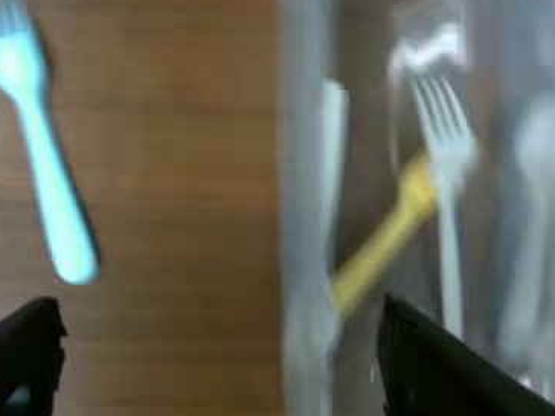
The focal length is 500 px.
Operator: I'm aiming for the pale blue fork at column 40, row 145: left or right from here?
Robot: left
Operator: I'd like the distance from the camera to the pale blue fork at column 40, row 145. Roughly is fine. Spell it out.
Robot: ten inches
